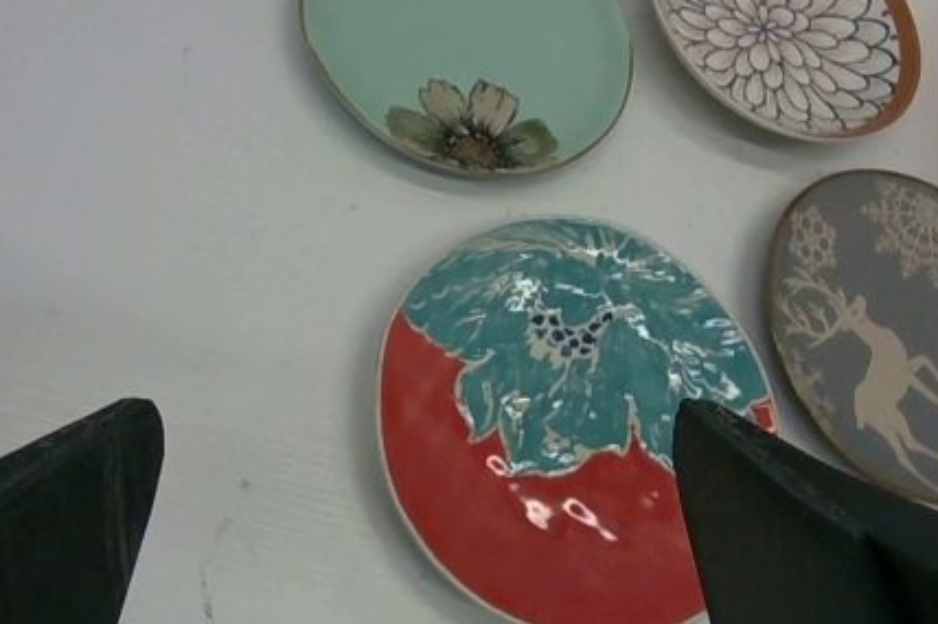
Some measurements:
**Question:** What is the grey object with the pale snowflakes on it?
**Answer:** It is a decorated plate with a leaping deer on it.

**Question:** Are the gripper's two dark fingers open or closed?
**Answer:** Open, with a gap between them

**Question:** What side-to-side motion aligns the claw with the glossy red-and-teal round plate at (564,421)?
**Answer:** 2.5 inches right.

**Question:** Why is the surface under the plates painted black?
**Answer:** It isn't black; it's white.

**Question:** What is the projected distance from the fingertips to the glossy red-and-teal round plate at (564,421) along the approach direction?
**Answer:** 5.9 inches.

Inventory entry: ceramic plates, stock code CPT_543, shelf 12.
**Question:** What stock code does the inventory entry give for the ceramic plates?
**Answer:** The stock code for the ceramic plates is CPT_543.

